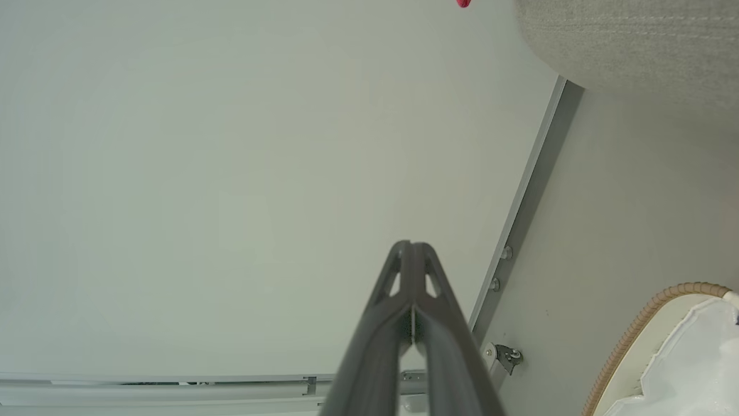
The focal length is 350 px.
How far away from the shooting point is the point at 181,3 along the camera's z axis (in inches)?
23.87

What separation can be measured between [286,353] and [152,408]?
33.2cm

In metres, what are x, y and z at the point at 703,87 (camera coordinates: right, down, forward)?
(0.182, -0.067, 0.182)

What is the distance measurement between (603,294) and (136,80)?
2.833 ft

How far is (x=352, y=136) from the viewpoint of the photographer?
0.71 metres

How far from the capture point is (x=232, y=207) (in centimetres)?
74.8

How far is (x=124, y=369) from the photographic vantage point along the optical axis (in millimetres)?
910

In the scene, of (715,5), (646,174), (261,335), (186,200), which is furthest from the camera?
(261,335)

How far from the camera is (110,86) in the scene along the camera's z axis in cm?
63.5

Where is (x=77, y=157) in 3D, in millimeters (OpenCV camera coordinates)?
(-512, -87, 673)

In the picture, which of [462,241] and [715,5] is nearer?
[715,5]

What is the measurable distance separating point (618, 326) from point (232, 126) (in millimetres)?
747

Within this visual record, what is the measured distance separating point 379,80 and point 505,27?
23.5 centimetres

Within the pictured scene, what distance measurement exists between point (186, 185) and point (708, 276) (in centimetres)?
84.2

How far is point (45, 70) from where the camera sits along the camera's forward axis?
2.014 feet

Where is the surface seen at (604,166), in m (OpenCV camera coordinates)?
(0.414, -0.075, 0.607)

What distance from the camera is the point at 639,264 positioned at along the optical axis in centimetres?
50.2

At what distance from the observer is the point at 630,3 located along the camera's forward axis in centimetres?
20.0

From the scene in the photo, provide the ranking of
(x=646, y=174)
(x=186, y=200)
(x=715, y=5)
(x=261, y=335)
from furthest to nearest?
(x=261, y=335) > (x=186, y=200) > (x=646, y=174) > (x=715, y=5)

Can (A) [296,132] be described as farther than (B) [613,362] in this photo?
Yes

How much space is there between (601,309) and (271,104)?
684 millimetres

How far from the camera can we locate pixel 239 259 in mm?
799

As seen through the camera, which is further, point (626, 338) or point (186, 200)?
point (186, 200)
